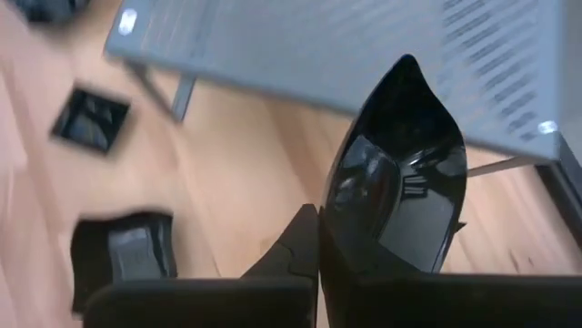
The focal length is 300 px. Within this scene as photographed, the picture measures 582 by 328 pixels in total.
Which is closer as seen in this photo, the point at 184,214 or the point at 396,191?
the point at 396,191

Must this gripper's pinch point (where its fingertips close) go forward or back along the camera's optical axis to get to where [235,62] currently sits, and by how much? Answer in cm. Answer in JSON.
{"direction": "forward", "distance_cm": 8.5}

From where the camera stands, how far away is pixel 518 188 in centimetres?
34.4

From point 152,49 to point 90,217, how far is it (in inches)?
6.64

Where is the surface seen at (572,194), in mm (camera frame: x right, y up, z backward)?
(328, -33, -337)

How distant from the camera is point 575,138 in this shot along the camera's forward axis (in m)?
0.35

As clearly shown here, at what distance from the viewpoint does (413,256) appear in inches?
4.95

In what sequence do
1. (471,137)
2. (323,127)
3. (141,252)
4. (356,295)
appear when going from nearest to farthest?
(356,295)
(471,137)
(141,252)
(323,127)

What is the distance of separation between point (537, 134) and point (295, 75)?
0.571ft

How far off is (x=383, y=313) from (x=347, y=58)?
0.18 m

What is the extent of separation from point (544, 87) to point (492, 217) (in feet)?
0.57

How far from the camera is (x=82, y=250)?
0.849 feet

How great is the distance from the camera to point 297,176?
0.32 metres

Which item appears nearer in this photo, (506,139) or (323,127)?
(506,139)

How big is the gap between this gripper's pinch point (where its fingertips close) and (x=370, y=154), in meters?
0.04

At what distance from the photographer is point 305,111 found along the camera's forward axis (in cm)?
33.9

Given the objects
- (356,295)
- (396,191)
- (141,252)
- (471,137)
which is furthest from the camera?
(141,252)

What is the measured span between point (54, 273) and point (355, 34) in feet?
1.12

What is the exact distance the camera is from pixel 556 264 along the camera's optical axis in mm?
329

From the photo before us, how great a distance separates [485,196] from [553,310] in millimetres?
362

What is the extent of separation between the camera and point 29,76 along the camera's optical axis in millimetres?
316

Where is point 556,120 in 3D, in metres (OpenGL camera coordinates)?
(0.190, 0.032, -0.207)

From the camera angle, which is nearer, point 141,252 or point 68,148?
point 141,252

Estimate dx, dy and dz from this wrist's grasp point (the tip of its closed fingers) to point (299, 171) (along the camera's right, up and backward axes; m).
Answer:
(0.002, 0.012, -0.214)

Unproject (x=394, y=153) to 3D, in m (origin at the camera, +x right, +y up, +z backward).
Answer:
(0.045, 0.005, -0.125)

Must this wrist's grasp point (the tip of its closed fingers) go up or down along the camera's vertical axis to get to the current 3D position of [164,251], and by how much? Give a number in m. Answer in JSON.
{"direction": "down", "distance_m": 0.059}

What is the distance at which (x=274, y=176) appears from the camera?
0.32m
